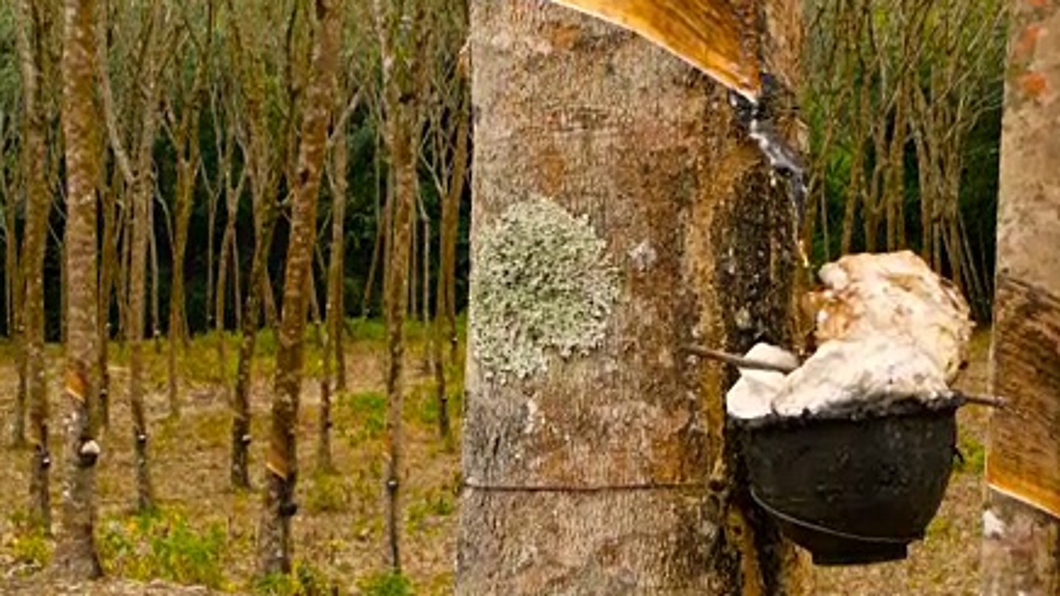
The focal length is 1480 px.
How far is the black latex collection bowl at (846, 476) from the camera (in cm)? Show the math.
Edge pixels: (737, 450), (958, 450)
Physical span ≈ 21.4 cm
Span in the image = 958 - 737 = 221 px
Depth = focal length * physical span / span in the image = 1480 * 21.4 / 221 = 143.3 cm
